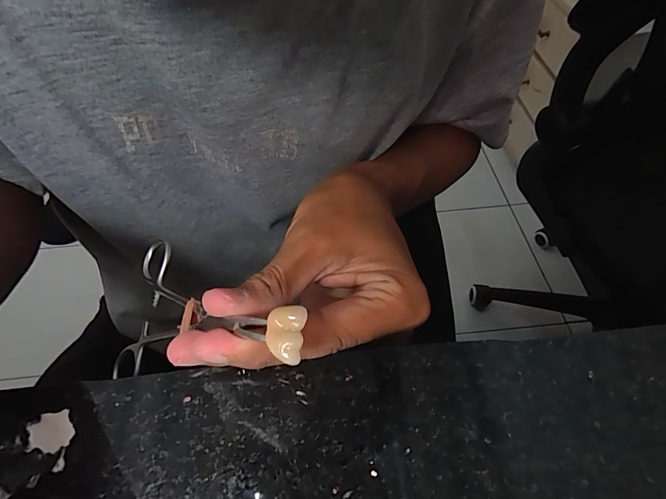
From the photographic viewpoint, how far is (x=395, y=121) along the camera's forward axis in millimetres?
266

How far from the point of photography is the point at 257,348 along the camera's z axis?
4.77 inches

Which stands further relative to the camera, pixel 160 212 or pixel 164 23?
pixel 160 212

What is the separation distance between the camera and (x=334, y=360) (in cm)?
13.6

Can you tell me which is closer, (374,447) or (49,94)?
(374,447)

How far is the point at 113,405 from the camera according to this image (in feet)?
0.428

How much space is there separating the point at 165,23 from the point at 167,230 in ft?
0.478

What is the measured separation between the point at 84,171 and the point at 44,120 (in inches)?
1.45

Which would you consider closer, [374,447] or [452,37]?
[374,447]

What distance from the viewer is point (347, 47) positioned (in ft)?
0.627

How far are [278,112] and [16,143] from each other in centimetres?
14.8

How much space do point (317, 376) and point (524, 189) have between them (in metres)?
0.631

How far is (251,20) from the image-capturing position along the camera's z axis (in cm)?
16.3

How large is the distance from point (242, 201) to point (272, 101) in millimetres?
85

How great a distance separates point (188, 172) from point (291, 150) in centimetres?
7.2

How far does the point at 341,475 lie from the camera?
115 mm

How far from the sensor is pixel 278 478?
11.5cm

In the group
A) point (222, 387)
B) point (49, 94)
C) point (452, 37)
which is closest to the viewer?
point (222, 387)

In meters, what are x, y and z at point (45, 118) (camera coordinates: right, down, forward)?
(-0.154, -0.070, 0.196)

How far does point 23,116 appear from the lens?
0.642ft

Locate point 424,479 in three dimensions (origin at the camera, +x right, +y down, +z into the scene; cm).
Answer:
(2.8, 7.1, 11.3)

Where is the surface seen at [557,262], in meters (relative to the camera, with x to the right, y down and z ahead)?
(0.616, 0.035, 1.002)

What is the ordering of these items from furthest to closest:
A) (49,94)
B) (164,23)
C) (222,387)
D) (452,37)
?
(452,37), (49,94), (164,23), (222,387)
